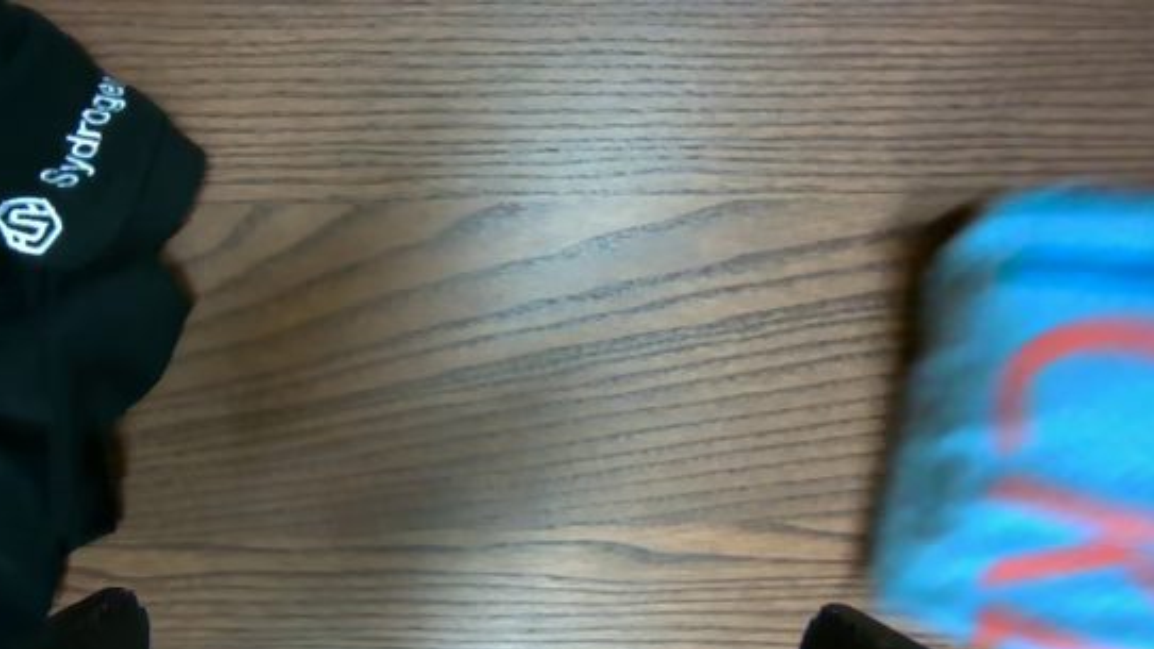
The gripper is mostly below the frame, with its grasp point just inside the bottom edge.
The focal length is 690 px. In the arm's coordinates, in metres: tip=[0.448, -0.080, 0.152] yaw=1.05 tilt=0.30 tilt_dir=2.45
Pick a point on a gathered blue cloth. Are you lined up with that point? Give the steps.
Gathered blue cloth: at (1018, 524)
Where the gripper would land: (453, 407)
Error right in the image ≈ 0.209 m
Error up in the image ≈ -0.043 m
Image right, in the arm's axes = (cos(yaw), sin(yaw)) = (cos(1.05), sin(1.05)) = (0.498, 0.867)
Image up, in the arm's axes = (-sin(yaw), cos(yaw)) = (-0.867, 0.498)
Move = error right × image right + error up × image up = 0.209 × (0.498, 0.867) + (-0.043) × (-0.867, 0.498) = (0.141, 0.160) m
Target = tip + move = (0.448, -0.080) + (0.141, 0.160) = (0.589, 0.080) m
Distance to move = √(0.141² + 0.160²) = 0.213 m
Lined up (within 0.02 m)? 0.213 ≥ 0.02, so no
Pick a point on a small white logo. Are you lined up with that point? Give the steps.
Small white logo: at (24, 220)
Where the gripper would land: (453, 407)
Error right in the image ≈ -0.121 m
Error up in the image ≈ 0.062 m
Image right, in the arm's axes = (cos(yaw), sin(yaw)) = (cos(1.05), sin(1.05)) = (0.498, 0.867)
Image up, in the arm's axes = (-sin(yaw), cos(yaw)) = (-0.867, 0.498)
Move = error right × image right + error up × image up = -0.121 × (0.498, 0.867) + 0.062 × (-0.867, 0.498) = (-0.114, -0.074) m
Target = tip + move = (0.448, -0.080) + (-0.114, -0.074) = (0.334, -0.154) m
Distance to move = √((-0.114)² + (-0.074)²) = 0.136 m
Lined up (within 0.02 m)? 0.136 ≥ 0.02, so no
